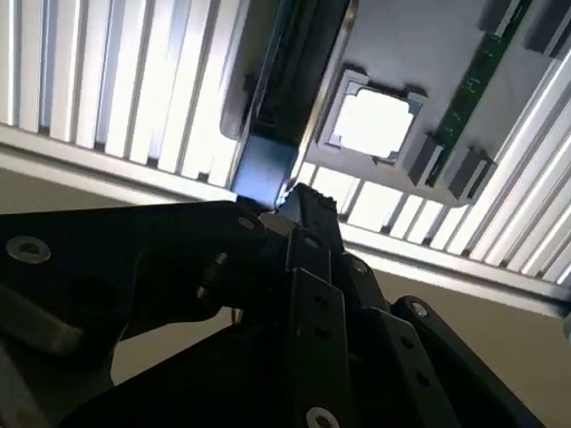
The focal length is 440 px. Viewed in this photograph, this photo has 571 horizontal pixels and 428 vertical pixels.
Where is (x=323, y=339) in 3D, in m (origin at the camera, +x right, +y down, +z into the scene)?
(0.007, 0.024, 0.083)

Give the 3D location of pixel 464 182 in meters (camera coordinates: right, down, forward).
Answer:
(0.133, -0.023, 0.327)

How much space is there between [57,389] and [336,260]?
0.08 metres

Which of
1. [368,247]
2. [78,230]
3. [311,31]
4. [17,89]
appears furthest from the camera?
[368,247]

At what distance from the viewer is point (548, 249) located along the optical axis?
1.268ft

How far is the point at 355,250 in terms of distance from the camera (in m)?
0.39

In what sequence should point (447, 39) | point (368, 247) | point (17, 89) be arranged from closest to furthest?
point (447, 39)
point (17, 89)
point (368, 247)

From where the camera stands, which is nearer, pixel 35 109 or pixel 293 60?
pixel 293 60

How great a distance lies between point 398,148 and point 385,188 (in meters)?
0.04

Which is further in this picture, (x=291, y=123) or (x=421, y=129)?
(x=421, y=129)

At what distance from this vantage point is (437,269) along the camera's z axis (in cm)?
40.4

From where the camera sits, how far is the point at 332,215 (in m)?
0.16

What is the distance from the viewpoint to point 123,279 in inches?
3.08

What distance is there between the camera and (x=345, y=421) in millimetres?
67

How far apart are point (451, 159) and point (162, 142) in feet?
0.69

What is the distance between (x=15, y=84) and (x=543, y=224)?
430 mm

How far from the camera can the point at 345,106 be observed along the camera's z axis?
0.31m

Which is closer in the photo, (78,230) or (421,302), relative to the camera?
(78,230)

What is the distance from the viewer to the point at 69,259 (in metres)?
0.08

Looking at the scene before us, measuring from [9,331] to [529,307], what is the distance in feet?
1.50

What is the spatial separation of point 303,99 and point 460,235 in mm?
265

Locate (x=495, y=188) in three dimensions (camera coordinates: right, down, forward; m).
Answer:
(0.171, -0.020, 0.356)

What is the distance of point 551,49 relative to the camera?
0.915 feet
